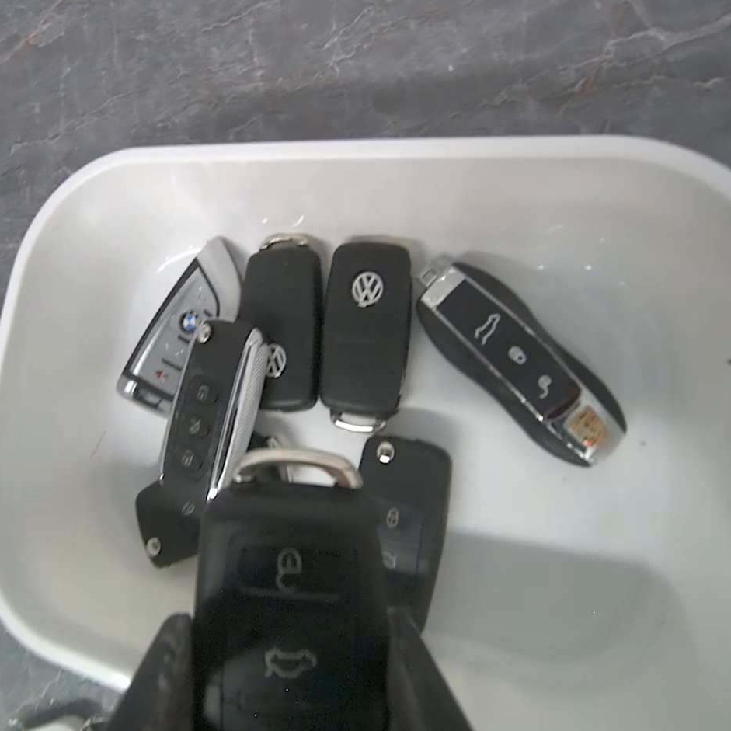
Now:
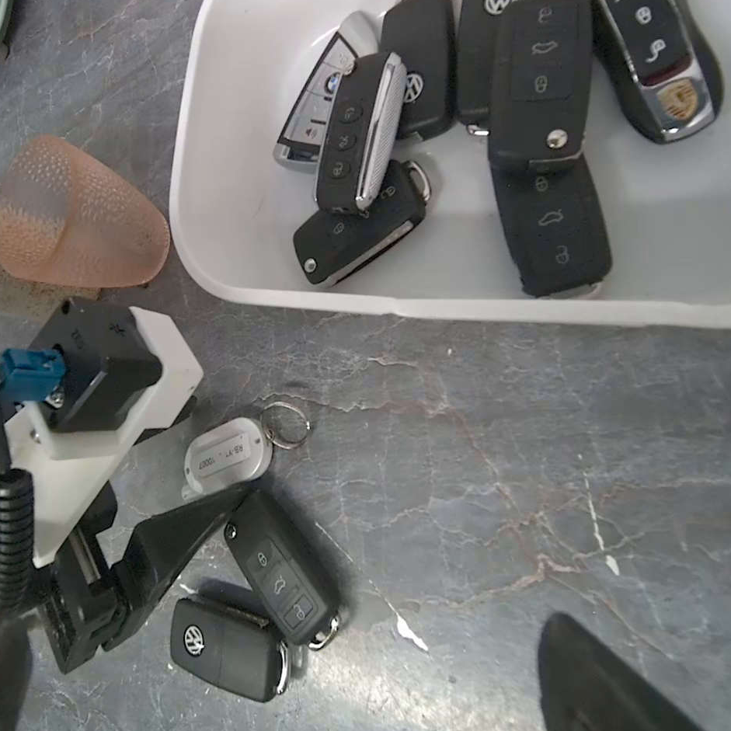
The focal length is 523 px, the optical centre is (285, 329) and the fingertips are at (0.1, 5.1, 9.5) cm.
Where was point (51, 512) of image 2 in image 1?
out of view
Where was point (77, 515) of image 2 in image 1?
out of view
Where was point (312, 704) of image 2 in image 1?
out of view
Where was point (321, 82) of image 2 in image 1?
[176, 317]
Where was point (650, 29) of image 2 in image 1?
[530, 368]
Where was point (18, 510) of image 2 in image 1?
out of view
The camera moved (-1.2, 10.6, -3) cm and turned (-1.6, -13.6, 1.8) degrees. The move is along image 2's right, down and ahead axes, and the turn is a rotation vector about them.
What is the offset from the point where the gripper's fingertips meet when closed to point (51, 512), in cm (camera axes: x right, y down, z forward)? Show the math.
Match in image 1: out of view, so can't triangulate
Depth ≈ 18.1 cm
Right of the camera ≈ -8.1 cm
Down from the camera ≈ 5.9 cm
From the fingertips = (right, down, depth) - fingertips = (-8.1, 5.9, 18.1) - (0.1, 5.1, 9.5) = (-8.2, 0.8, 8.6) cm
Would closing now pinch that exact spot? no
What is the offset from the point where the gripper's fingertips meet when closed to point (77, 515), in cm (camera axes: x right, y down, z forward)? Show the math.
Match in image 1: out of view, so can't triangulate
Depth ≈ 18.7 cm
Right of the camera ≈ -7.5 cm
Down from the camera ≈ 6.2 cm
From the fingertips = (right, down, depth) - fingertips = (-7.5, 6.2, 18.7) - (0.1, 5.1, 9.5) = (-7.6, 1.1, 9.2) cm
Would closing now pinch that exact spot? no
